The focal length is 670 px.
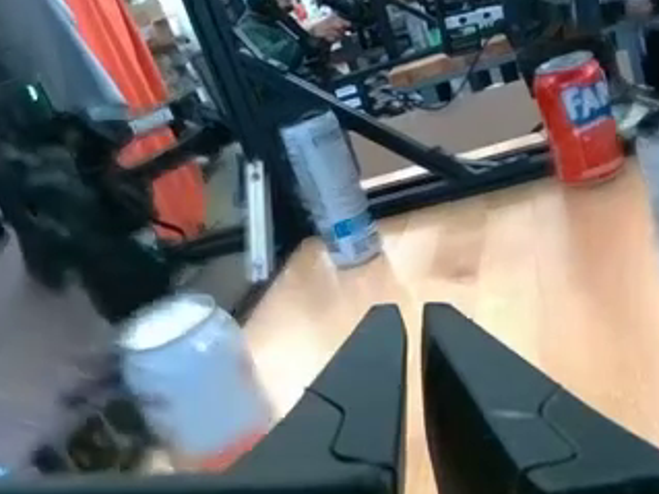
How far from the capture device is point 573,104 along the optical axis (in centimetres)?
60.6

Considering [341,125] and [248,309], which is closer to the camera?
[248,309]

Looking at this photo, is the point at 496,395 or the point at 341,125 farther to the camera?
the point at 341,125

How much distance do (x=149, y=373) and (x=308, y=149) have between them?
34.5cm

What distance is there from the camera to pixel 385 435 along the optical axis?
65mm

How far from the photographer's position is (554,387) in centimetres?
7.6

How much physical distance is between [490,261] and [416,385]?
163mm

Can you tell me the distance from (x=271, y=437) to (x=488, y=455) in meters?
0.025

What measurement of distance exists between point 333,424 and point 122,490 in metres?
0.033

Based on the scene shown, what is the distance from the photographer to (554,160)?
664 mm

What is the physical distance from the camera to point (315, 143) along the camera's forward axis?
25.28 inches

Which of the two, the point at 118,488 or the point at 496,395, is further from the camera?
the point at 496,395

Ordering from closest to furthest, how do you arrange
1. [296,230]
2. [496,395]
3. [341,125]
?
[496,395] → [341,125] → [296,230]

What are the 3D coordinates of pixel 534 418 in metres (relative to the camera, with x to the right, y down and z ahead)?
(0.021, 0.017, 0.068)

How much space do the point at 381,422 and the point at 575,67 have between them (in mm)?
602

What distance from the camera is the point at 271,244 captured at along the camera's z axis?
0.752 m

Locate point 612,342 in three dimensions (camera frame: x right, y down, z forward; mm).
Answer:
(167, 56, 394)

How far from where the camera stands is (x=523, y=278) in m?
0.500

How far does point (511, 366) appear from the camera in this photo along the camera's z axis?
81 millimetres

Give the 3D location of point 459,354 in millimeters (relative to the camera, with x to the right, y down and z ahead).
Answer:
(17, 14, 86)

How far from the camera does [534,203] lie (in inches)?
24.57

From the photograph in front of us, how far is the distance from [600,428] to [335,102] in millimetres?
702

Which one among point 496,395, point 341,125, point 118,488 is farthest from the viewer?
point 341,125
